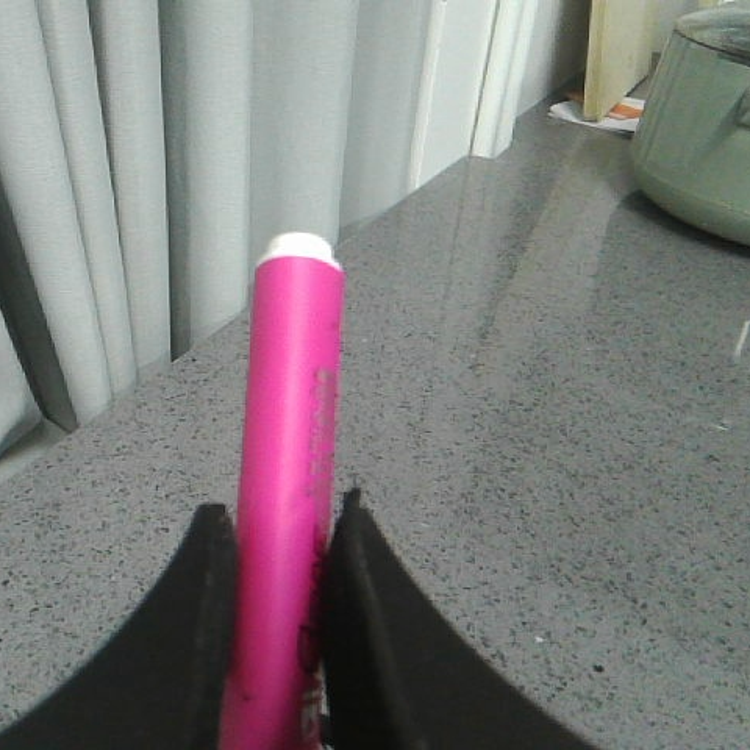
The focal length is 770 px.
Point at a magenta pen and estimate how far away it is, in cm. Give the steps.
Pixel: (288, 485)
Endpoints: (239, 490), (331, 495)
Size in the image = sqrt((331 - 239)^2 + (495 - 490)^2) = 92 px
Real size: about 1.3 cm
Depth = focal length * real size / size in the image = 770 * 1.3 / 92 = 10.9 cm
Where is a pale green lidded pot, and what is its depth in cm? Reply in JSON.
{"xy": [722, 125], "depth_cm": 54.4}
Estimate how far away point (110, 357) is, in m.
0.419
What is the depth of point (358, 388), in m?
0.423
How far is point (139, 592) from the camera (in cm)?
30.6
